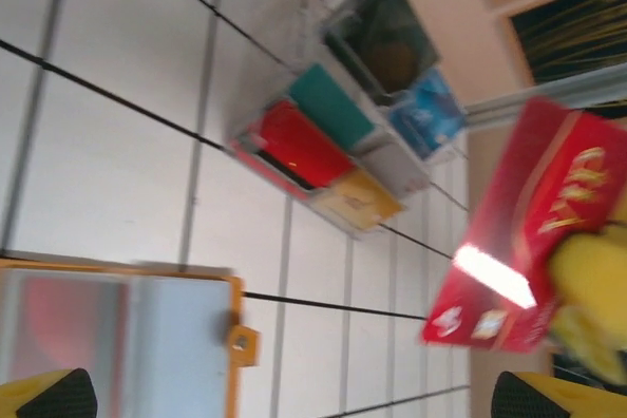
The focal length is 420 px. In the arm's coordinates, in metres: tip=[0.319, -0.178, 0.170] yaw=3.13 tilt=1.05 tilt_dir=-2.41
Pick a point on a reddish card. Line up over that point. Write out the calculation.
Reddish card: pixel (69, 333)
Spot straight below the gripper: (27, 348)
Offset right in the image: about 0.017 m
Offset up in the image: about 0.006 m
Image right, in the arm's axes = (cos(yaw), sin(yaw)) = (cos(3.13), sin(3.13)) = (-1.000, 0.012)
Image up, in the arm's axes = (-sin(yaw), cos(yaw)) = (-0.012, -1.000)
Move = offset right * image right + offset up * image up = 0.017 * (-1.000, 0.012) + 0.006 * (-0.012, -1.000) = (-0.017, -0.006) m
Goal = tip + move = (0.319, -0.178) + (-0.017, -0.006) = (0.302, -0.184) m
Distance to move = sqrt((-0.017)^2 + (-0.006)^2) = 0.018 m
Lined up before moving (within 0.02 m)? 0.018 < 0.02, so yes
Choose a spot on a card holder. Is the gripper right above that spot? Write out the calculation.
Card holder: pixel (100, 353)
Spot straight below the gripper: (27, 348)
Offset right in the image: about 0.034 m
Offset up in the image: about -0.004 m
Image right, in the arm's axes = (cos(yaw), sin(yaw)) = (cos(3.13), sin(3.13)) = (-1.000, 0.012)
Image up, in the arm's axes = (-sin(yaw), cos(yaw)) = (-0.012, -1.000)
Move = offset right * image right + offset up * image up = 0.034 * (-1.000, 0.012) + (-0.004) * (-0.012, -1.000) = (-0.034, 0.004) m
Goal = tip + move = (0.319, -0.178) + (-0.034, 0.004) = (0.285, -0.174) m
Distance to move = sqrt((-0.034)^2 + 0.004^2) = 0.034 m
Lined up (within 0.02 m)? 0.034 >= 0.02, so no
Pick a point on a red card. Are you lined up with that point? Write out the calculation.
Red card: pixel (543, 226)
Spot straight below the gripper: (27, 348)
Offset right in the image: about 0.077 m
Offset up in the image: about 0.045 m
Image right, in the arm's axes = (cos(yaw), sin(yaw)) = (cos(3.13), sin(3.13)) = (-1.000, 0.012)
Image up, in the arm's axes = (-sin(yaw), cos(yaw)) = (-0.012, -1.000)
Move = offset right * image right + offset up * image up = 0.077 * (-1.000, 0.012) + 0.045 * (-0.012, -1.000) = (-0.078, -0.044) m
Goal = tip + move = (0.319, -0.178) + (-0.078, -0.044) = (0.241, -0.222) m
Distance to move = sqrt((-0.078)^2 + (-0.044)^2) = 0.090 m
Lined up (within 0.02 m)? 0.090 >= 0.02, so no
